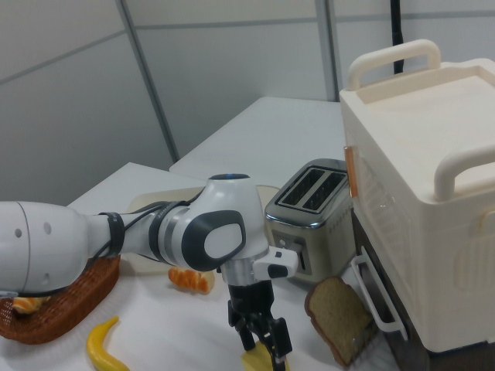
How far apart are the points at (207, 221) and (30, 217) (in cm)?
24.5
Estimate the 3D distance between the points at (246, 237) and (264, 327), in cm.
16.4
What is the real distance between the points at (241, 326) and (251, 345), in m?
0.063
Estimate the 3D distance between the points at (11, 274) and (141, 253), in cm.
27.0
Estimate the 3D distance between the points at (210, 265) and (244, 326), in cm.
20.4
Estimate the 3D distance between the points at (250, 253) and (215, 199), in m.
0.110
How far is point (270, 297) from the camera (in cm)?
79.5
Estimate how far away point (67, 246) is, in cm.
53.6
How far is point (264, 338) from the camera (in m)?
0.790
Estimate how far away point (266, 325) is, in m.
0.785
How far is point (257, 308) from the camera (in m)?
0.780
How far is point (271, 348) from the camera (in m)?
0.784
